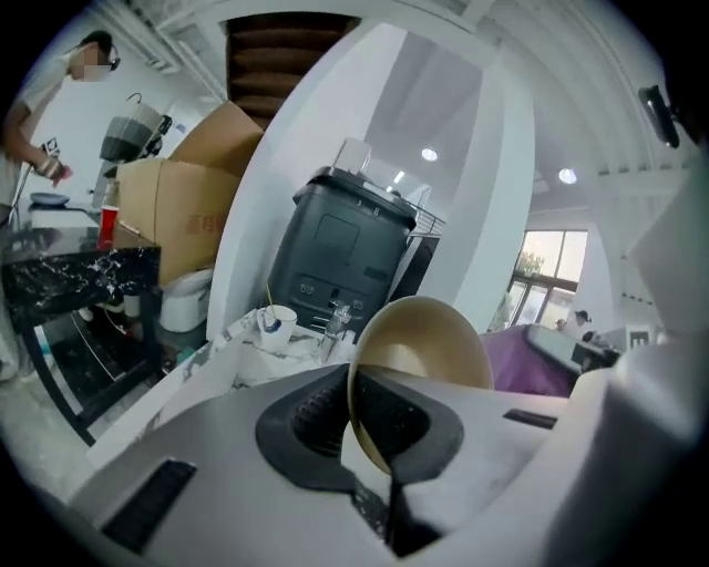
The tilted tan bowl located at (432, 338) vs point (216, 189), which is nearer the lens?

the tilted tan bowl located at (432, 338)

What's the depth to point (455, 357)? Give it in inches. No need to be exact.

roughly 5 inches

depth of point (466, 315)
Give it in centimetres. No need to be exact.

roughly 48 centimetres

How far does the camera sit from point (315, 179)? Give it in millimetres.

roughly 595 millimetres

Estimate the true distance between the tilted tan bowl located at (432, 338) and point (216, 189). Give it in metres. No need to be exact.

roughly 0.92 metres

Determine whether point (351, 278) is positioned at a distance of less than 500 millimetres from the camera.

no

